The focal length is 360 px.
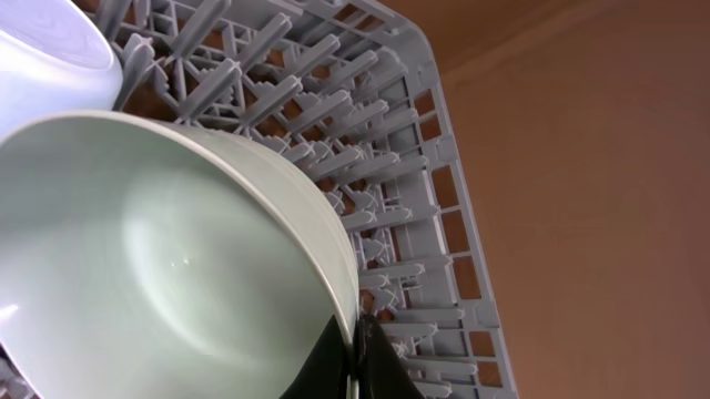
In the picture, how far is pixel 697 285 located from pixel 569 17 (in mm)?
374

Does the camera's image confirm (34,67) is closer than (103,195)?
No

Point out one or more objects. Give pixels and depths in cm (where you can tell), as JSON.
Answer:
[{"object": "green bowl", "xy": [166, 255], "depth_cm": 14.0}, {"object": "blue bowl", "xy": [44, 55], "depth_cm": 14.6}, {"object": "rack", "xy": [398, 166]}]

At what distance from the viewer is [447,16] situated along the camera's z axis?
491 millimetres

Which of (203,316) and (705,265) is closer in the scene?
(203,316)

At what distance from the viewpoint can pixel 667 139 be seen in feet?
1.407

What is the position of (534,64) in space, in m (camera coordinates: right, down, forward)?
(0.268, -0.196, 0.525)

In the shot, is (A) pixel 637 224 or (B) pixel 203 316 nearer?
(B) pixel 203 316

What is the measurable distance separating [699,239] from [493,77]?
33.3cm

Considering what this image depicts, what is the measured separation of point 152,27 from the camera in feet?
0.870

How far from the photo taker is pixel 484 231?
1.837ft

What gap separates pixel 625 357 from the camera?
1.459 feet

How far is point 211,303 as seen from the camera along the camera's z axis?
0.145m

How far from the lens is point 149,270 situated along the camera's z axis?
139 mm

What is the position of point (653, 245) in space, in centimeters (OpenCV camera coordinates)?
(36.8, 5.7, 43.3)

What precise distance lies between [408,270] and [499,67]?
1.230 feet

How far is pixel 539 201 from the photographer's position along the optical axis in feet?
1.688

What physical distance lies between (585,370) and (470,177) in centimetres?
30.5
